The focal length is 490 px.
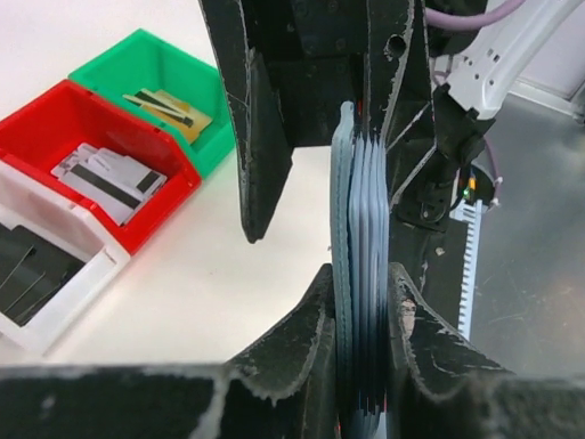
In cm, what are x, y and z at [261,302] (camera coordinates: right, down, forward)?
(-3.1, 9.1, 55.3)

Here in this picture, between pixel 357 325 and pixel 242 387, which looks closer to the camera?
pixel 242 387

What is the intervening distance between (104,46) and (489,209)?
593 millimetres

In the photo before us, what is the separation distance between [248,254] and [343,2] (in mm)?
395

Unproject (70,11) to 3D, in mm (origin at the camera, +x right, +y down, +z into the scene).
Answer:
(-318, -302, 764)

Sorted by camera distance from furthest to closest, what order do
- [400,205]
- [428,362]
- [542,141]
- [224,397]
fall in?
[542,141] > [400,205] > [428,362] > [224,397]

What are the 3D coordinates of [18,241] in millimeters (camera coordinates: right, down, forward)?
(-268, 21, 535)

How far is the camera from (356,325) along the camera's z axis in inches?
4.38

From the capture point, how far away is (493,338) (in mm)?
565

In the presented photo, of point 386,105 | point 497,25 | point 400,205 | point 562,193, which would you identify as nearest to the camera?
point 386,105

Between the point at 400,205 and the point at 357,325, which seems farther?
the point at 400,205

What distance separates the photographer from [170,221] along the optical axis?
1.942ft

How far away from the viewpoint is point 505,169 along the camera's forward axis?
0.722 m

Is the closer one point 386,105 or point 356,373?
point 356,373

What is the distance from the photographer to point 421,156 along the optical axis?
242 mm

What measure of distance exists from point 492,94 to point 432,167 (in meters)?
0.137

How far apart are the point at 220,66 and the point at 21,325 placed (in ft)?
1.218

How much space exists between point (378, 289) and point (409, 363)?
1.52 inches

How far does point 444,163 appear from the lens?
2.057ft

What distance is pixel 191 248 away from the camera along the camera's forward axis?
0.578m

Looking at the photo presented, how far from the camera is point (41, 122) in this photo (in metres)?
0.575

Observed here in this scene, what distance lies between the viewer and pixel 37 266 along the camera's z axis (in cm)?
52.0

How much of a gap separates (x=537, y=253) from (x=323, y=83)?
1.703ft
